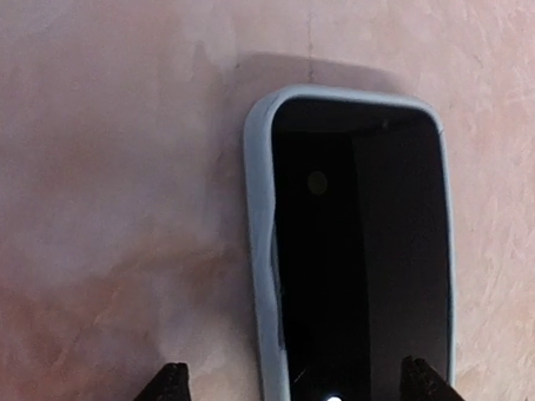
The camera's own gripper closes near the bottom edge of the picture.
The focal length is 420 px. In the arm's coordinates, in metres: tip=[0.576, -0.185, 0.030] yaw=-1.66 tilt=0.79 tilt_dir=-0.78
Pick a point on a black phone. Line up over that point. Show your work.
Black phone: pixel (365, 282)
Going straight down, the gripper lands at: (277, 373)
Gap right in the picture ≈ 0.030 m
Gap up in the picture ≈ 0.022 m
Picture right, in the arm's axes = (cos(yaw), sin(yaw)) = (cos(-1.66), sin(-1.66)) = (-0.089, -0.996)
Picture up, in the arm's axes = (-sin(yaw), cos(yaw)) = (0.996, -0.089)
Move = gap right × picture right + gap up × picture up = 0.030 × (-0.089, -0.996) + 0.022 × (0.996, -0.089) = (0.019, -0.032) m
Target = tip + move = (0.576, -0.185) + (0.019, -0.032) = (0.595, -0.217) m
Distance to move = √(0.019² + (-0.032)²) = 0.037 m
Lined up already (within 0.02 m)? 0.037 ≥ 0.02, so no
